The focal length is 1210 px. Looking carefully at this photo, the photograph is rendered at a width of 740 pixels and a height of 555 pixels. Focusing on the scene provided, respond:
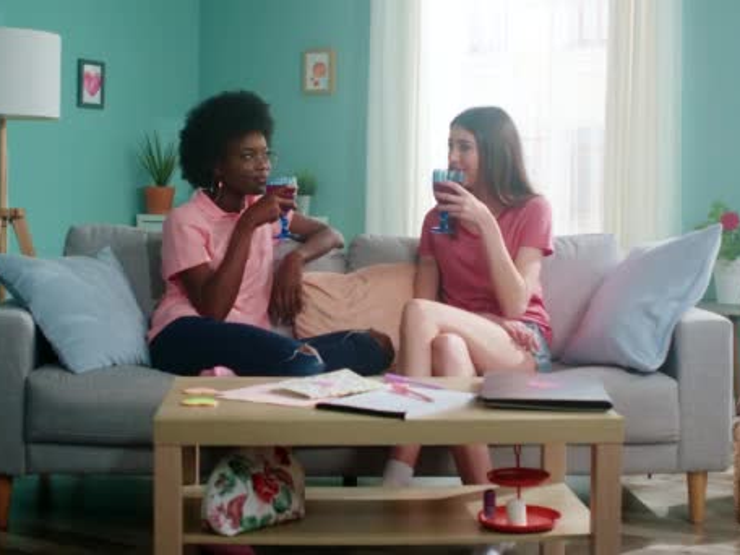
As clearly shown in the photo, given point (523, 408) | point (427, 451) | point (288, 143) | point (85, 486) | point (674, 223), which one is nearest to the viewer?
point (523, 408)

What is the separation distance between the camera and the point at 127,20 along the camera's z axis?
19.8ft

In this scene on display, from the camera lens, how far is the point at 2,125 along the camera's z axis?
441cm

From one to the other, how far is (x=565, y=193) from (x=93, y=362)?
119 inches

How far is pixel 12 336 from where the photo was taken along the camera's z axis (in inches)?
123

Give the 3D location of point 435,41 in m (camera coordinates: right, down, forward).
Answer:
(0.32, -1.16, 5.94)

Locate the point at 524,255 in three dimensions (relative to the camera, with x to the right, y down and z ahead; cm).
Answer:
(42, -6, 331)

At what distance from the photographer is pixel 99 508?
340 centimetres

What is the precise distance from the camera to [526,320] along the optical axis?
3307 millimetres

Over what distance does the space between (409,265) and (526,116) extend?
7.44 ft

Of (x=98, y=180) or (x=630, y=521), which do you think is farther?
(x=98, y=180)

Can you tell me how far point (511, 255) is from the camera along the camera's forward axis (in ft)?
11.1

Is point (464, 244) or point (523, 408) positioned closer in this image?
point (523, 408)

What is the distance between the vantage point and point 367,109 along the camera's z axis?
6.15 meters

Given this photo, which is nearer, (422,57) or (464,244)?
(464,244)

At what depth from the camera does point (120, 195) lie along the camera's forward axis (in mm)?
6059

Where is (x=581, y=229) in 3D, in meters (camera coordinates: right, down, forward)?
(0.99, -0.22, 5.65)

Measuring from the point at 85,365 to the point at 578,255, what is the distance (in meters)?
1.50

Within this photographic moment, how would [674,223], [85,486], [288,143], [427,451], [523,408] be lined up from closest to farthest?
[523,408] → [427,451] → [85,486] → [674,223] → [288,143]

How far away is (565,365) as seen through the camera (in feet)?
11.4

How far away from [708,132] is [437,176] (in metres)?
2.58

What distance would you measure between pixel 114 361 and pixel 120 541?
501mm

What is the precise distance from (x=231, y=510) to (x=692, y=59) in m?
3.70
